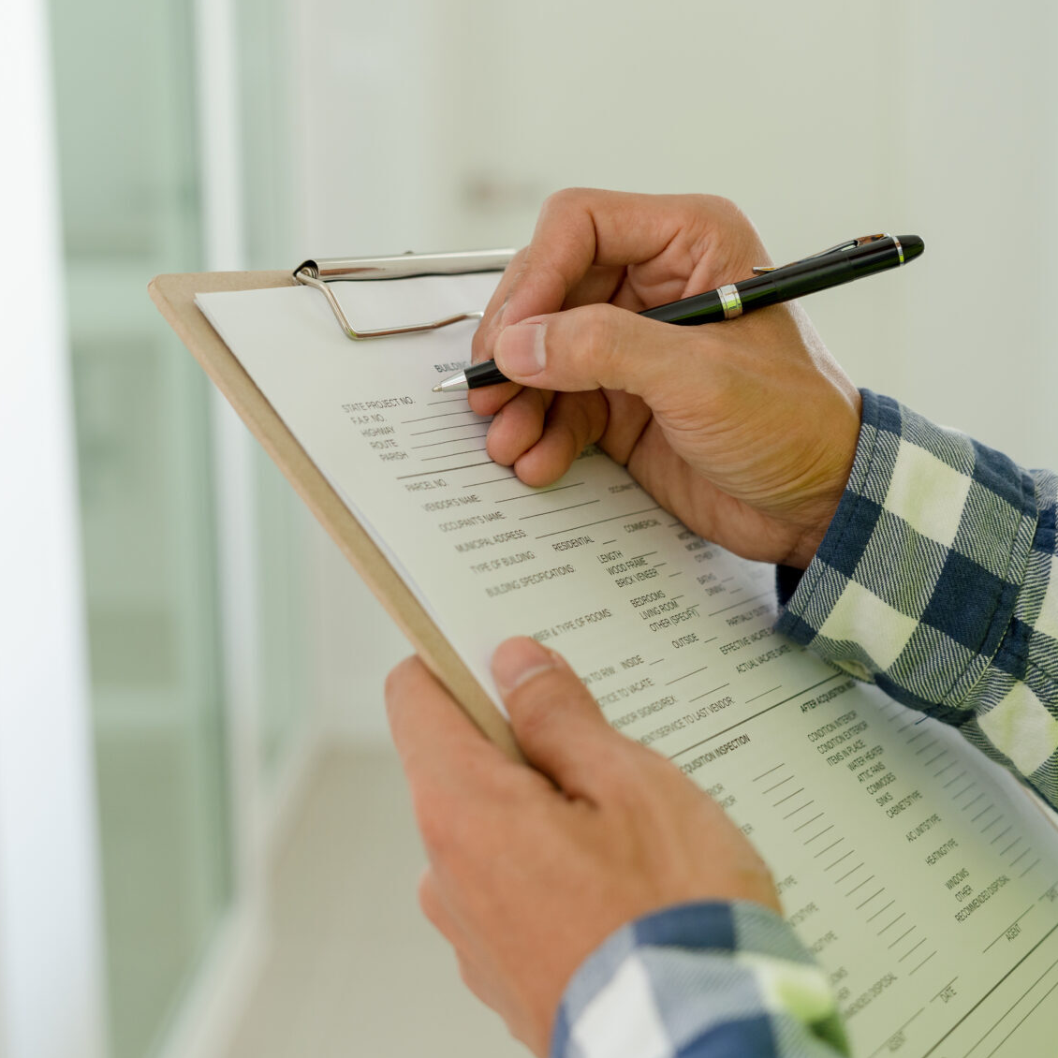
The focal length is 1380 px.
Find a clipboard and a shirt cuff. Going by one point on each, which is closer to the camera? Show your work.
Clipboard: pixel (303, 467), depth: about 34.5 cm
Shirt cuff: pixel (916, 562), depth: about 39.0 cm
Depths: 34.5 < 39.0
Closer to the camera: clipboard
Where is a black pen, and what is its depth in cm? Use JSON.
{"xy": [752, 292], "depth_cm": 40.7}
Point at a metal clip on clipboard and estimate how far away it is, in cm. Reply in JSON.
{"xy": [394, 271], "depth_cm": 41.7}
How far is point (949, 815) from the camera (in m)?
0.385
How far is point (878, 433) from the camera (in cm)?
39.9
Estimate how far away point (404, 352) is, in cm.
39.9
